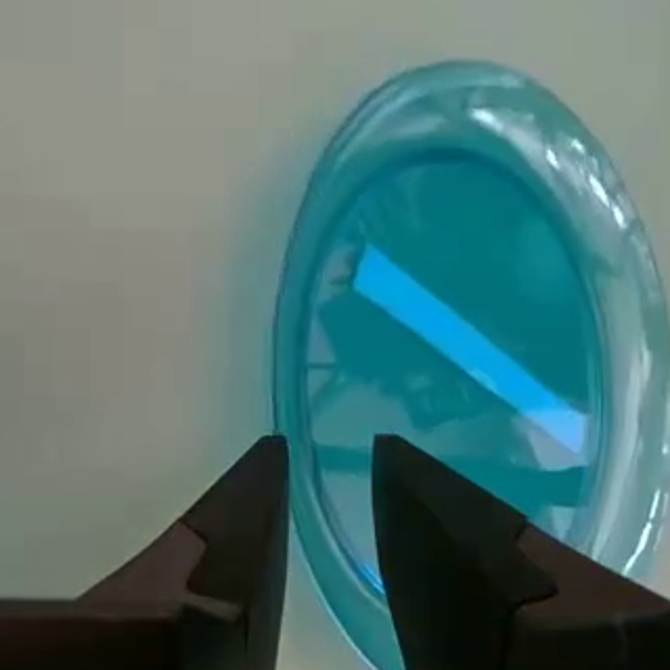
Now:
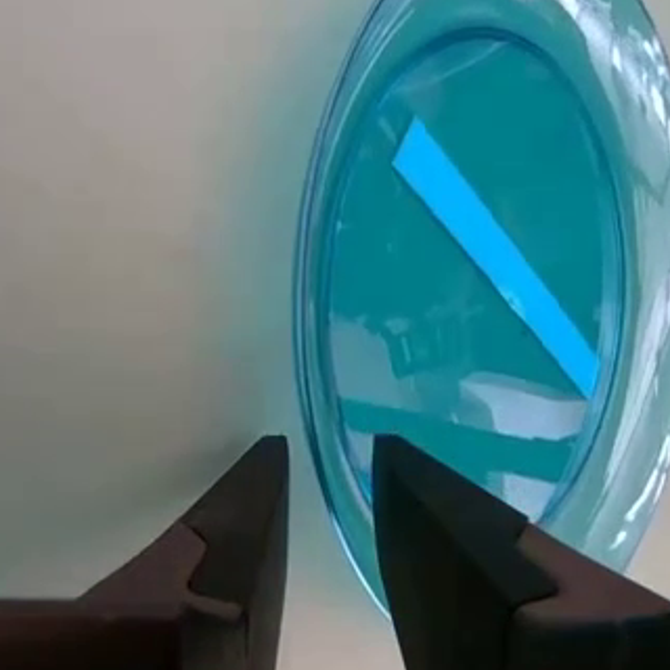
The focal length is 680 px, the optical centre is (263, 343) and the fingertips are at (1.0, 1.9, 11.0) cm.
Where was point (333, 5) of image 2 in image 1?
[299, 139]
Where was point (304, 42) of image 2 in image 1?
[273, 170]
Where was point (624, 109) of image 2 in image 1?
[571, 200]
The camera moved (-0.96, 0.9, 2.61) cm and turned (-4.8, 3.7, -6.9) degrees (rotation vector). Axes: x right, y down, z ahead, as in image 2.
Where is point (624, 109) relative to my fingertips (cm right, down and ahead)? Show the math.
Same point in image 1: (571, 200)
Lens distortion: small
Without the rotation = (571, 200) rotated by (4.8, -3.7, 6.9) degrees = (543, 180)
Shift in x = 543 - 624 = -81 px
Pixels from centre = 543 - 263 = 280 px
Depth = (focal length × move right - pixels from centre × move ahead) / shift = (680 × (-0.96) - 280 × 2.61) / (-81) = (-652.8 - 730.8) / (-81) = -1383.6 / (-81) = 17.1 cm
Right of the camera = (x - centre x) × depth / focal length = (624 - 263) × 17.1 / 680 = 9.1 cm
Down from the camera = (y - centre y) × depth / focal length = (109 - 343) × 17.1 / 680 = -5.9 cm
Offset = (right, down, depth) - fingertips = (9.1, -5.9, 17.1) - (1.0, 1.9, 11.0) = (8.1, -7.8, 6.1) cm
Between the fingers? no
